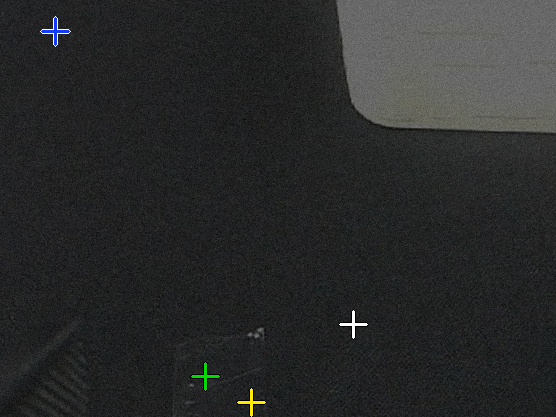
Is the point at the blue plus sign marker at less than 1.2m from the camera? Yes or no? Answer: Yes
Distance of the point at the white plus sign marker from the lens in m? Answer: ~0.383m
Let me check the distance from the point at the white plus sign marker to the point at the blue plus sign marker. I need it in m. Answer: ~0.309m
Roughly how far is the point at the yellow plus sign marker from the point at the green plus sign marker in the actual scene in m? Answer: ~0.026m
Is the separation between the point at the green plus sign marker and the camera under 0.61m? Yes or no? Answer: Yes
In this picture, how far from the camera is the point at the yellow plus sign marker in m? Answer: ~0.363m
